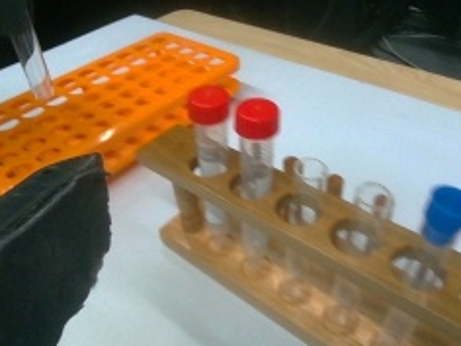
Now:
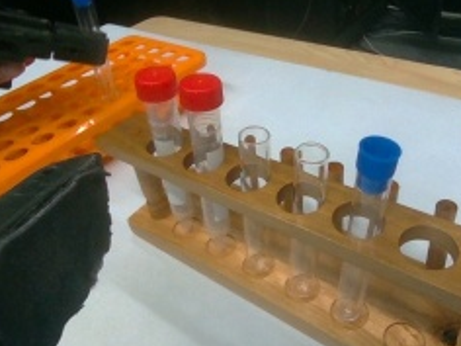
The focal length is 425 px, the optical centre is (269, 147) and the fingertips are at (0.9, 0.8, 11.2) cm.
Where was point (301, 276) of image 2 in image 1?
[339, 307]
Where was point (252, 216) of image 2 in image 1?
[301, 249]
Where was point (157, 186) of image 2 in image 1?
[193, 201]
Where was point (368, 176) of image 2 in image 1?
[436, 228]
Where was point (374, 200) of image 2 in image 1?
[437, 250]
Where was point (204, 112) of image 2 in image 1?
[259, 139]
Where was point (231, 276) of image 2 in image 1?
[266, 300]
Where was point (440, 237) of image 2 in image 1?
out of view
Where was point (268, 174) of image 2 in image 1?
[319, 207]
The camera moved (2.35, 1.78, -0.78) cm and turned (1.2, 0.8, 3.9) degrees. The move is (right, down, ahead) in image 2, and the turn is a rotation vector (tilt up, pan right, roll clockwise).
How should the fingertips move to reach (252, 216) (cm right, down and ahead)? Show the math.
Match in image 1: (301, 249)
Lens distortion: small
With the camera's turn undone = (301, 249) rotated by (-1.2, -0.8, -3.9) degrees = (302, 256)
Disparity in x = 302 - 252 = 50 px
Pixels from centre = 302 - 269 = 33 px
Depth = (focal length * move right - pixels from centre * move ahead) / disparity = (425 * 2.35 - 33 * (-0.78)) / 50 = (998.75 - (-25.74)) / 50 = 1024.49 / 50 = 20.5 cm
Right of the camera = (x - centre x) * depth / focal length = (252 - 269) * 20.5 / 425 = -0.8 cm
Down from the camera = (y - centre y) * depth / focal length = (216 - 147) * 20.5 / 425 = 3.3 cm
From the fingertips = (right, down, depth) - fingertips = (-0.8, 3.3, 20.5) - (0.9, 0.8, 11.2) = (-1.7, 2.5, 9.3) cm
Would the fingertips close on that exact spot? no
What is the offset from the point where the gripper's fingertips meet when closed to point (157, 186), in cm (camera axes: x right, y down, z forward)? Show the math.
Match in image 1: (193, 201)
Lens distortion: small
With the camera's turn undone = (193, 201) rotated by (-1.2, -0.8, -3.9) degrees = (191, 215)
Disparity in x = 191 - 157 = 34 px
Pixels from centre = 191 - 269 = -78 px
Depth = (focal length * move right - pixels from centre * move ahead) / disparity = (425 * 2.35 - (-78) * (-0.78)) / 34 = (998.75 - 60.84) / 34 = 937.91 / 34 = 27.6 cm
Right of the camera = (x - centre x) * depth / focal length = (157 - 269) * 27.6 / 425 = -7.3 cm
Down from the camera = (y - centre y) * depth / focal length = (186 - 147) * 27.6 / 425 = 2.5 cm
From the fingertips = (right, down, depth) - fingertips = (-7.3, 2.5, 27.6) - (0.9, 0.8, 11.2) = (-8.2, 1.7, 16.4) cm
Would the fingertips close on that exact spot? no
